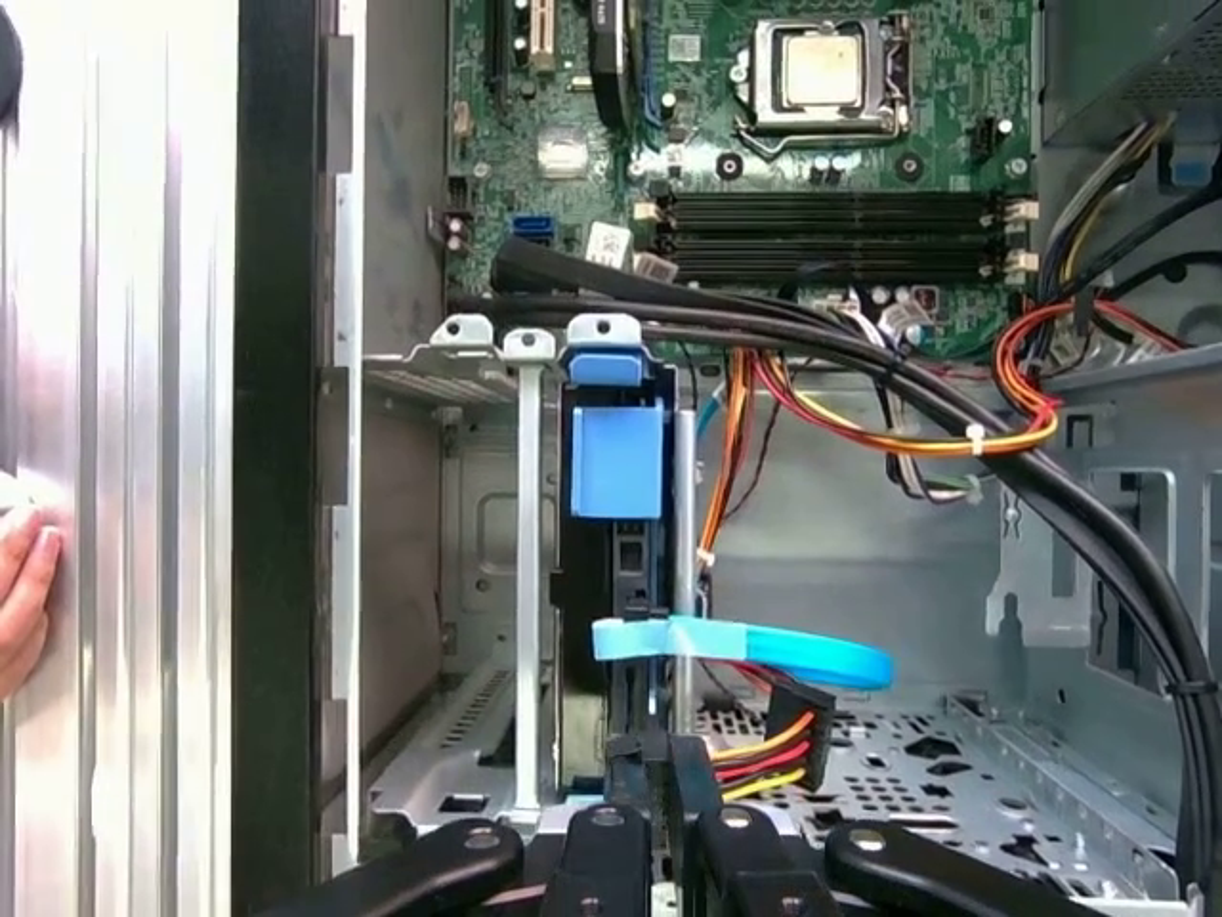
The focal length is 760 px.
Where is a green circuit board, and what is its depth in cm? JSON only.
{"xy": [969, 56], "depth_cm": 31.3}
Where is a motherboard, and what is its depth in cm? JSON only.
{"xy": [753, 144], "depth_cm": 31.5}
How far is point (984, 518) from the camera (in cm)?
32.8
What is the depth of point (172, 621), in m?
0.346
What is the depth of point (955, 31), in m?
0.313
